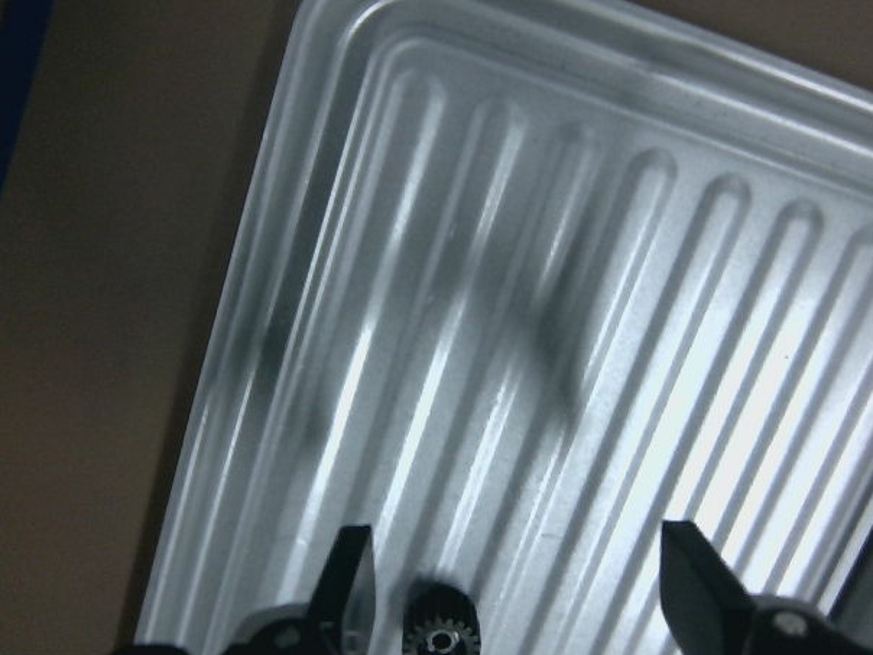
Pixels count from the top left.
How far does the TCP still need to travel forward to reach the level of the small black toothed bearing gear? Use cm.
Answer:
Still 2 centimetres.
Left or right: where is the small black toothed bearing gear relative to the jaws?
Answer:
Looks like left.
Which direction, up or down in its own view, must the hand go to point right at the small black toothed bearing gear?
Answer:
Go down.
